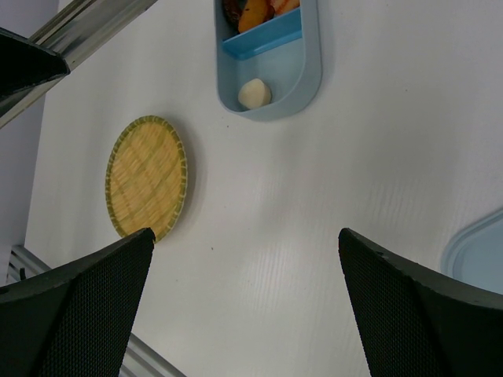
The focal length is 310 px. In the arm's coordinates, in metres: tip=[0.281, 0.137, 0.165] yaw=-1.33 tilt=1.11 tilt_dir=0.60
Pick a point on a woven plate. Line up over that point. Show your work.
Woven plate: at (145, 181)
Spot straight below the gripper: (346, 231)
Gap right in the image ≈ -0.278 m
Gap up in the image ≈ 0.069 m
Image right, in the arm's axes = (cos(yaw), sin(yaw)) = (cos(-1.33), sin(-1.33)) = (0.238, -0.971)
Image up, in the arm's axes = (-sin(yaw), cos(yaw)) = (0.971, 0.238)
Move = gap right · image right + gap up · image up = -0.278 · (0.238, -0.971) + 0.069 · (0.971, 0.238) = (0.001, 0.286) m
Target = tip + move = (0.281, 0.137) + (0.001, 0.286) = (0.282, 0.423) m
Distance to move = √(0.001² + 0.286²) = 0.286 m
Lined up before the move (within 0.02 m)? 0.286 ≥ 0.02, so no
